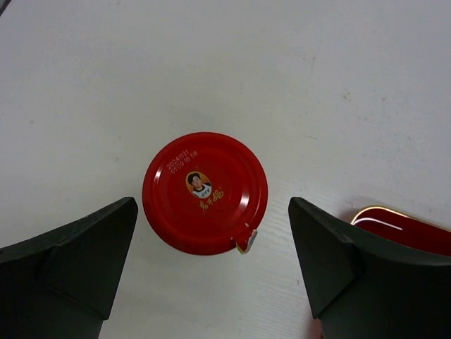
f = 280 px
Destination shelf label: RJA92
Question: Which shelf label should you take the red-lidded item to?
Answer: It should go to the shelf labeled RJA92.

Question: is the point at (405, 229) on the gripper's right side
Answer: Yes

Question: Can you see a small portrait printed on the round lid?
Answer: Yes, there is one.

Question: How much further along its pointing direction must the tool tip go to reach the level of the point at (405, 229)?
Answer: It's 4.4 cm.

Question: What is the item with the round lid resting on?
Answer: The item with the round lid is on a pale, whitish surface.

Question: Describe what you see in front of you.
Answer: A round red lid with a small portrait and gold-colored writing is seen from above on a pale surface. Two dark gripper fingers reach in from the lower left and lower right. Part of a shiny red object with a gold-colored edge shows at the right side.

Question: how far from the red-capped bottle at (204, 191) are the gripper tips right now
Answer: Approximately 1.4 cm.

